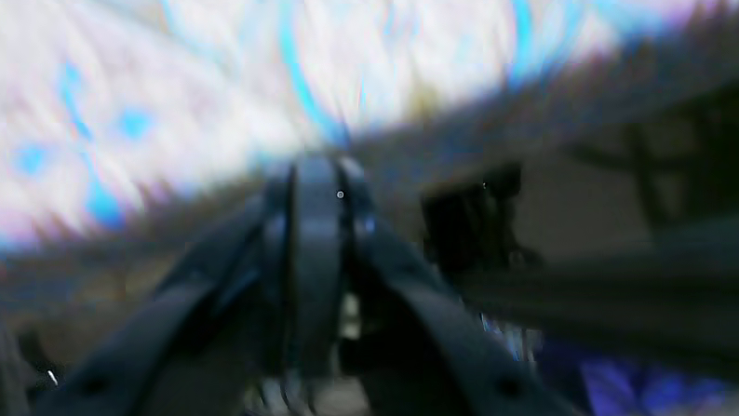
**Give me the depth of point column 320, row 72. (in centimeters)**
about 18.5 centimeters

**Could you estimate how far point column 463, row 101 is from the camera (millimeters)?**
about 182 millimeters

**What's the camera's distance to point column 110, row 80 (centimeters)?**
about 18.3 centimeters

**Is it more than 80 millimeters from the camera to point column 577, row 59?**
yep

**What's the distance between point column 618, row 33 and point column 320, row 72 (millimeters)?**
about 102 millimeters

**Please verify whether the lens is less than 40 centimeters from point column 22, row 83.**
yep

